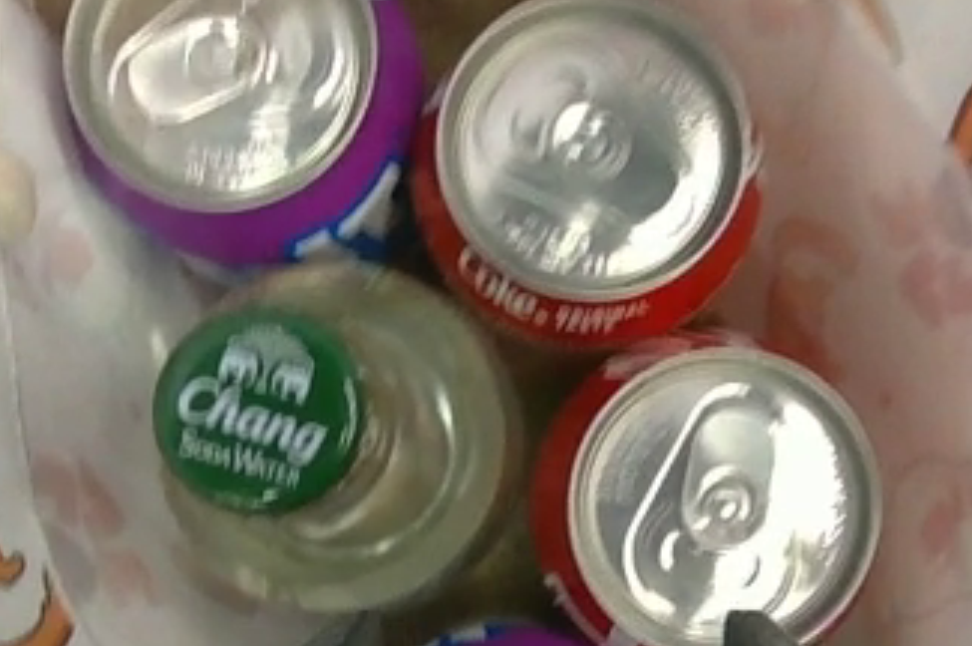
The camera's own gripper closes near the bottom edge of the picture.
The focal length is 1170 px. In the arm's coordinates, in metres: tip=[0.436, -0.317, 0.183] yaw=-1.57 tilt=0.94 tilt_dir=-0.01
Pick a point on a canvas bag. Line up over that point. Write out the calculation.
Canvas bag: pixel (922, 267)
Spot straight below the gripper: (547, 606)
Error right in the image ≈ 0.069 m
Error up in the image ≈ 0.061 m
Image right, in the arm's axes = (cos(yaw), sin(yaw)) = (cos(-1.57), sin(-1.57)) = (0.001, -1.000)
Image up, in the arm's axes = (-sin(yaw), cos(yaw)) = (1.000, 0.001)
Move = error right · image right + error up · image up = 0.069 · (0.001, -1.000) + 0.061 · (1.000, 0.001) = (0.061, -0.069) m
New position = tip + move = (0.436, -0.317) + (0.061, -0.069) = (0.497, -0.386) m
Distance to move = √(0.061² + (-0.069)²) = 0.092 m
Already lined up (within 0.02 m)? 0.092 ≥ 0.02, so no
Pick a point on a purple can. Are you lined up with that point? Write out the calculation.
Purple can: pixel (237, 46)
Spot straight below the gripper: (547, 606)
Error right in the image ≈ -0.051 m
Error up in the image ≈ 0.095 m
Image right, in the arm's axes = (cos(yaw), sin(yaw)) = (cos(-1.57), sin(-1.57)) = (0.001, -1.000)
Image up, in the arm's axes = (-sin(yaw), cos(yaw)) = (1.000, 0.001)
Move = error right · image right + error up · image up = -0.051 · (0.001, -1.000) + 0.095 · (1.000, 0.001) = (0.095, 0.051) m
New position = tip + move = (0.436, -0.317) + (0.095, 0.051) = (0.531, -0.266) m
Distance to move = √(0.095² + 0.051²) = 0.108 m
Lined up (within 0.02 m)? 0.108 ≥ 0.02, so no
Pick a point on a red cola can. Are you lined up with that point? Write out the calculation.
Red cola can: pixel (584, 148)
Spot straight below the gripper: (547, 606)
Error right in the image ≈ 0.007 m
Error up in the image ≈ 0.078 m
Image right, in the arm's axes = (cos(yaw), sin(yaw)) = (cos(-1.57), sin(-1.57)) = (0.001, -1.000)
Image up, in the arm's axes = (-sin(yaw), cos(yaw)) = (1.000, 0.001)
Move = error right · image right + error up · image up = 0.007 · (0.001, -1.000) + 0.078 · (1.000, 0.001) = (0.078, -0.007) m
New position = tip + move = (0.436, -0.317) + (0.078, -0.007) = (0.514, -0.324) m
Distance to move = √(0.078² + (-0.007)²) = 0.078 m
Lined up (within 0.02 m)? 0.078 ≥ 0.02, so no
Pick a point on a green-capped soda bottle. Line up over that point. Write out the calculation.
Green-capped soda bottle: pixel (339, 417)
Spot straight below the gripper: (547, 606)
Error right in the image ≈ -0.025 m
Error up in the image ≈ 0.027 m
Image right, in the arm's axes = (cos(yaw), sin(yaw)) = (cos(-1.57), sin(-1.57)) = (0.001, -1.000)
Image up, in the arm's axes = (-sin(yaw), cos(yaw)) = (1.000, 0.001)
Move = error right · image right + error up · image up = -0.025 · (0.001, -1.000) + 0.027 · (1.000, 0.001) = (0.027, 0.025) m
New position = tip + move = (0.436, -0.317) + (0.027, 0.025) = (0.463, -0.292) m
Distance to move = √(0.027² + 0.025²) = 0.037 m
Already lined up (within 0.02 m)? 0.037 ≥ 0.02, so no
